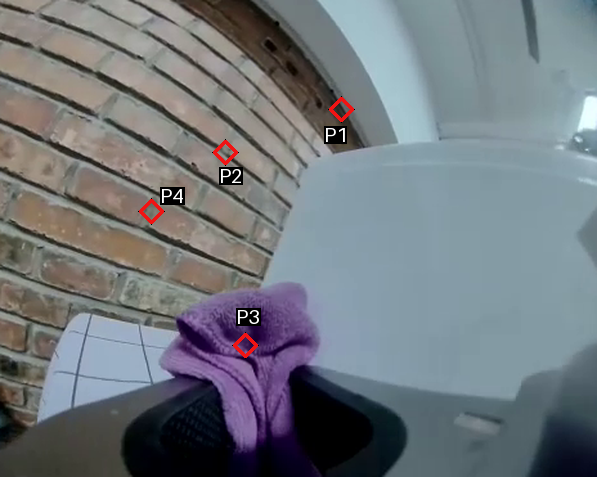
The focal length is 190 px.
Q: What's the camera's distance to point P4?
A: Roughly 9.1 inches from the viewpoint.
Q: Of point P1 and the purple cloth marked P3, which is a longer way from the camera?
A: Point P1.
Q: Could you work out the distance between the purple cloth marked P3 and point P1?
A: Straight line: 28.2 inches.
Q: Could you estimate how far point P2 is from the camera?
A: 12.6 inches or so.
